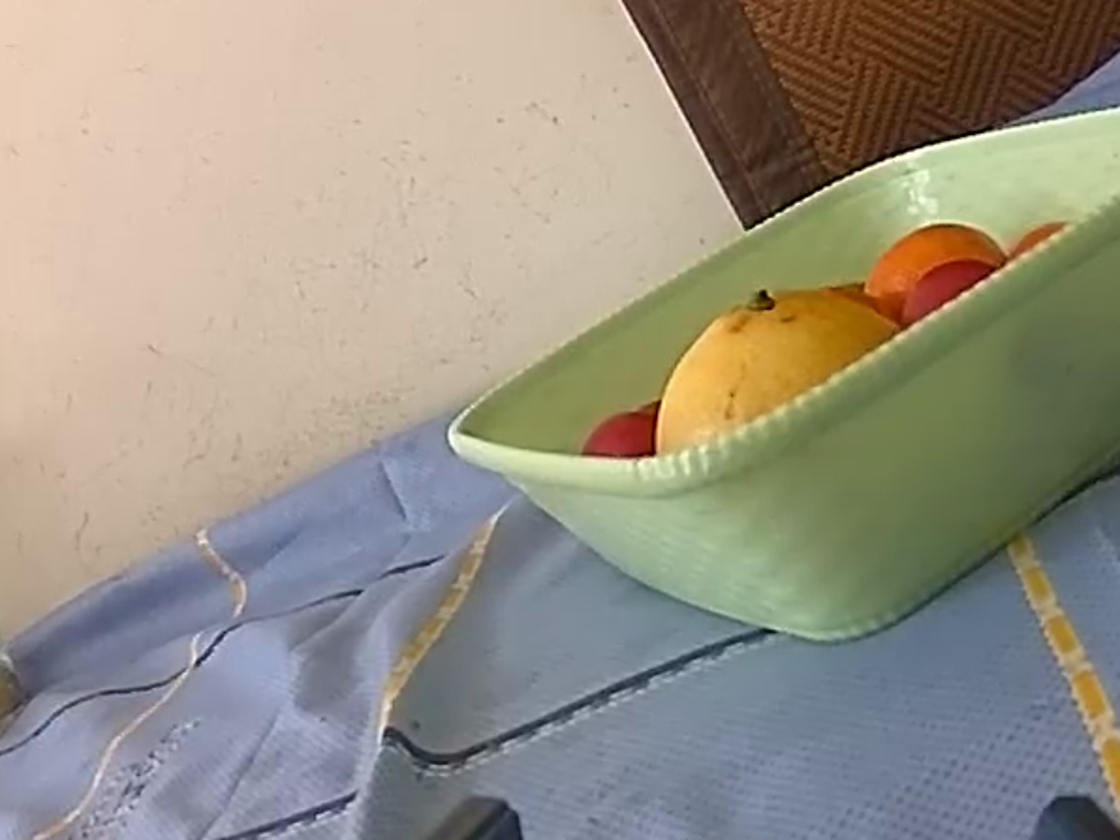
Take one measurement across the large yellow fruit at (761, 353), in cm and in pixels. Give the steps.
Physical size ~ 4.9 cm
Edge pixels: (658, 416), (856, 297)
Size in pixels = sqrt((856 - 658)**2 + (416 - 297)**2) = 231 px
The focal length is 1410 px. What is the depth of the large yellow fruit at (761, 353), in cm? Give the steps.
Depth = focal length * physical size / size in pixels = 1410 * 4.9 / 231 = 29.9 cm
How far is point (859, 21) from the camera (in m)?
0.484
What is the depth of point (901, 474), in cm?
26.2
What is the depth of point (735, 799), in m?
0.247
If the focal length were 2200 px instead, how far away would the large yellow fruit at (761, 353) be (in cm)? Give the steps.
Depth = focal length * physical size / size in pixels = 2200 * 4.9 / 231 = 46.7 cm
